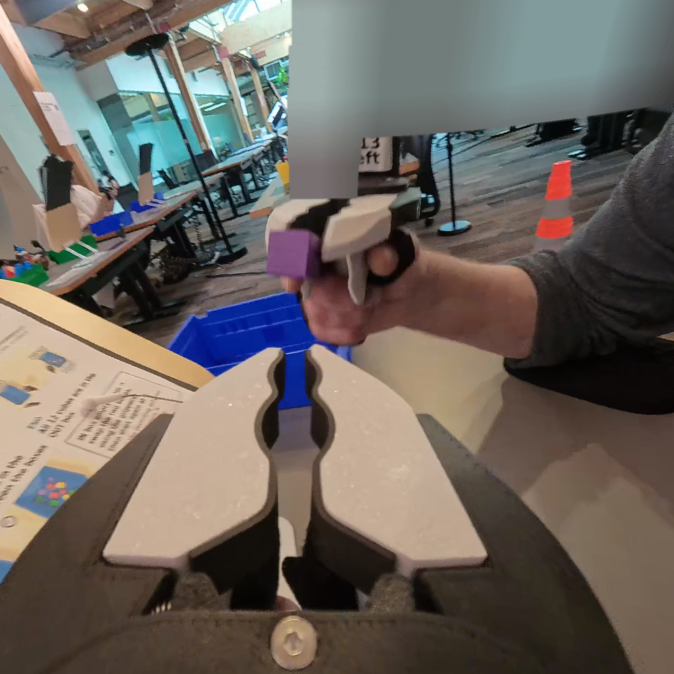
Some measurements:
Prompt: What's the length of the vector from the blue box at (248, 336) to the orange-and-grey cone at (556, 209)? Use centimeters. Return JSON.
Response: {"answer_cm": 123.5}

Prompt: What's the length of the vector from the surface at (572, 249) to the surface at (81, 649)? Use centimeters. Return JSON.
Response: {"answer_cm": 51.7}

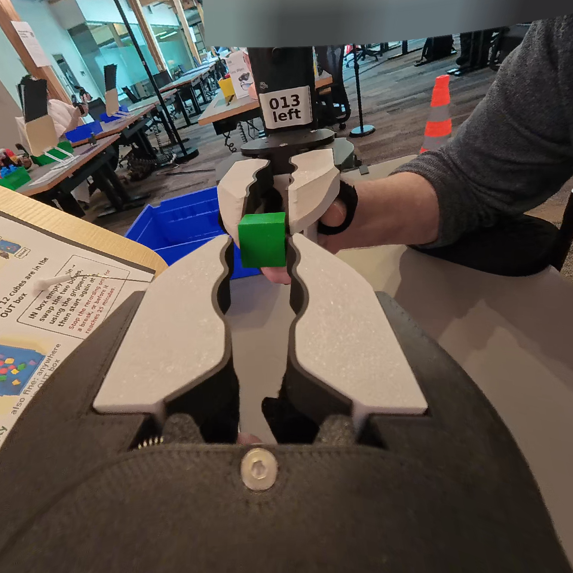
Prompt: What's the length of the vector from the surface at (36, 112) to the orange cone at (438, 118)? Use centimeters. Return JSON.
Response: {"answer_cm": 258.7}

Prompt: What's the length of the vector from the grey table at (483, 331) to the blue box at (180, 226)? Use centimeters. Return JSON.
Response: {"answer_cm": 59.5}

